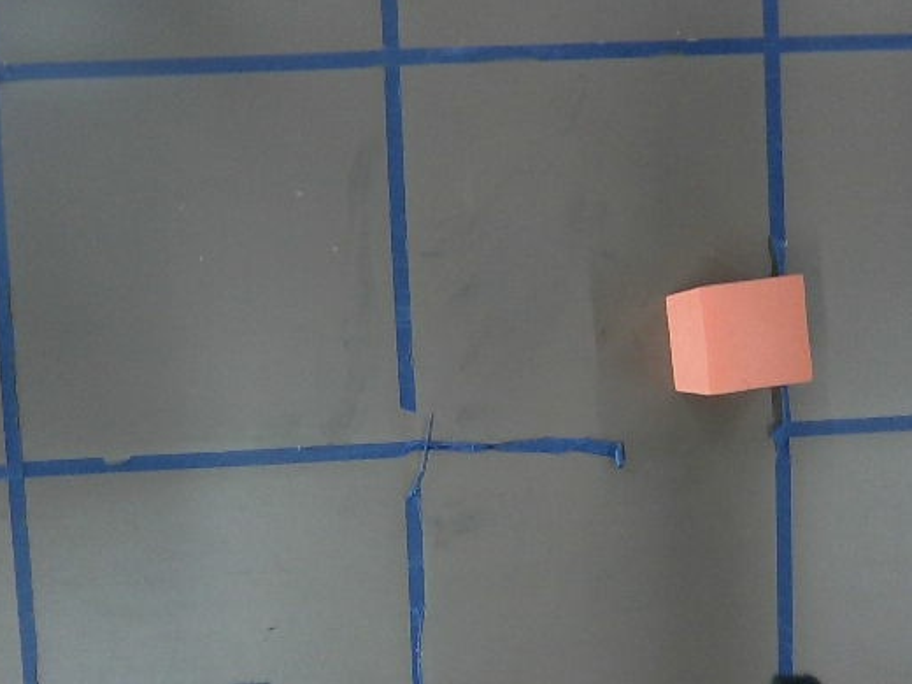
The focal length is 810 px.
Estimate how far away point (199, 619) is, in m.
0.511
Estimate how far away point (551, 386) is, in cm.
50.9
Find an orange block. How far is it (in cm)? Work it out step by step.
Position in the image: (739, 334)
Edges: (671, 345), (807, 328)
Apparent size = √((807 - 671)² + (345 - 328)²) = 137 px
Real size ≈ 7.7 cm
Distance = focal length × real size / apparent size = 810 × 7.7 / 137 = 45.5 cm
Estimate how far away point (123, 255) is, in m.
0.494
